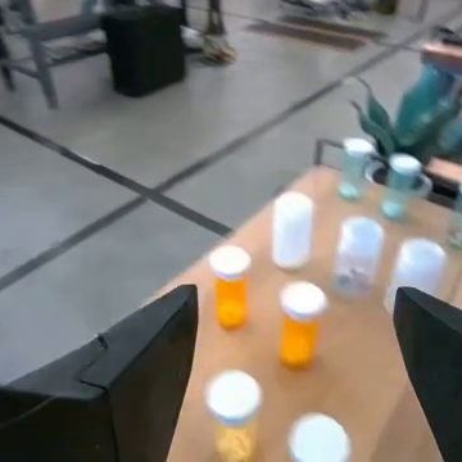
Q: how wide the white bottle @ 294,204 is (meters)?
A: 0.034
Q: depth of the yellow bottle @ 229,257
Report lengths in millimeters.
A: 285
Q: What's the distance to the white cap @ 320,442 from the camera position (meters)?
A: 0.188
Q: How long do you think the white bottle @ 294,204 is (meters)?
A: 0.068
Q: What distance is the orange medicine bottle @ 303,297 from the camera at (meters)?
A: 0.258
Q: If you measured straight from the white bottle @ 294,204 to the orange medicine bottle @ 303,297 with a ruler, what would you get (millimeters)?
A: 107
